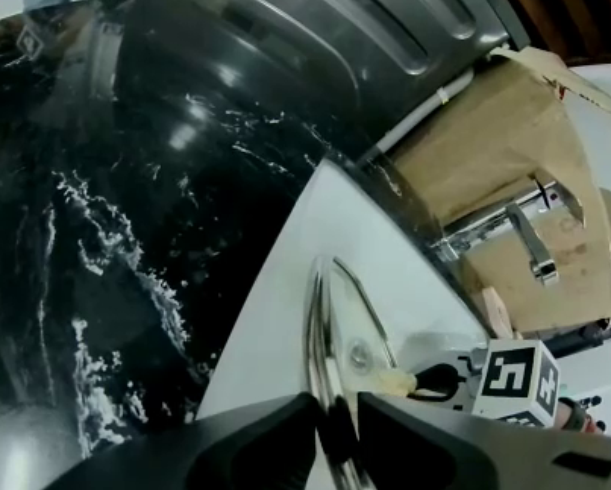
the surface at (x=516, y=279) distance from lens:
12.8 inches
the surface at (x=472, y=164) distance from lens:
10.9 inches
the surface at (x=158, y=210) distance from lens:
3.1 inches
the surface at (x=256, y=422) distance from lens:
2.3 inches
